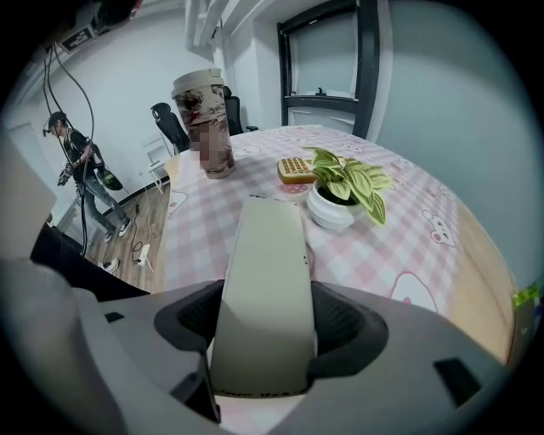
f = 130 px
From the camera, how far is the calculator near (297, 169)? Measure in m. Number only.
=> 0.210
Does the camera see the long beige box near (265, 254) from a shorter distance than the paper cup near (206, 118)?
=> yes
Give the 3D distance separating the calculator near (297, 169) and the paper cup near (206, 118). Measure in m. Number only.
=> 0.173
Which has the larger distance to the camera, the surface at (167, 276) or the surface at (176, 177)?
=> surface at (176, 177)
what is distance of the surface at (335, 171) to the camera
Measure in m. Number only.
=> 0.099
